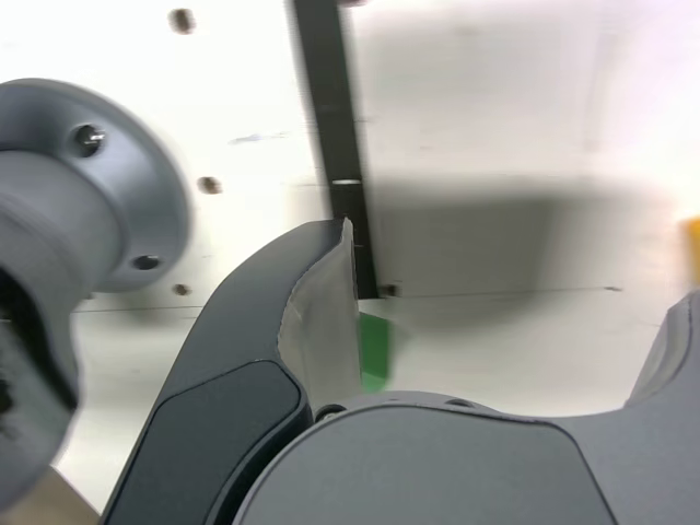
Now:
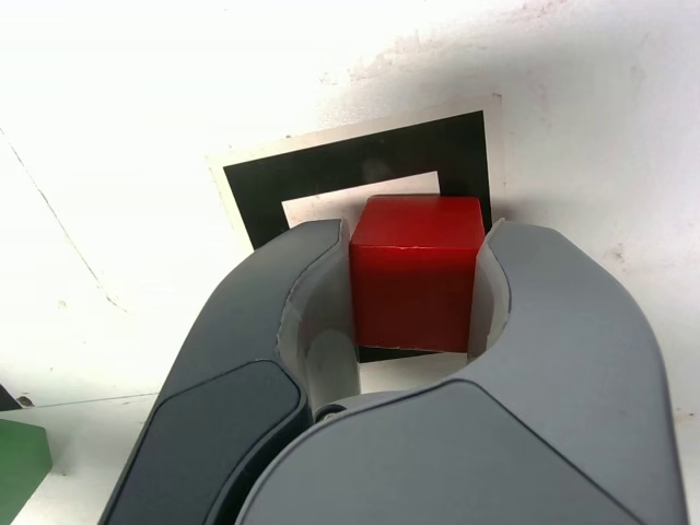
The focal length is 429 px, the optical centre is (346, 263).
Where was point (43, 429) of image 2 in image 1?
[388, 322]
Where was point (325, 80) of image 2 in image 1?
out of view
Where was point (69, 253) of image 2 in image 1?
[580, 117]
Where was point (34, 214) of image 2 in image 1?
[576, 65]
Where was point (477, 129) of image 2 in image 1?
out of view
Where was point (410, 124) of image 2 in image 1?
out of view
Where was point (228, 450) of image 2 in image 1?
on the gripper
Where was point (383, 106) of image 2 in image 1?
out of view
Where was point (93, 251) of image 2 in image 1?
[612, 117]
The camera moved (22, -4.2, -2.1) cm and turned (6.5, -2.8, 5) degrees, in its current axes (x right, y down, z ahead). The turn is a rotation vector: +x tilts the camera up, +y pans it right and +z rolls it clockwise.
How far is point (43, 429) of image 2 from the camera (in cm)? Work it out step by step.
Match in image 1: (388, 322)
Lens distortion: small
Corrected for the turn = (388, 322) rotated by (-6.5, 2.8, -5) degrees = (418, 368)
Shift in x = 418 - 43 = 375 px
Pixels from centre = 418 - 346 = 72 px
Depth = (focal length * move right - pixels from centre * move ahead) / shift = (429 * 22 - 72 * (-2.1)) / 375 = (9438 - (-151.2)) / 375 = 9589.2 / 375 = 25.6 cm
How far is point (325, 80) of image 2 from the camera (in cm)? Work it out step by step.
Match in image 1: out of view, so can't triangulate
Estimated depth ≈ 14.7 cm
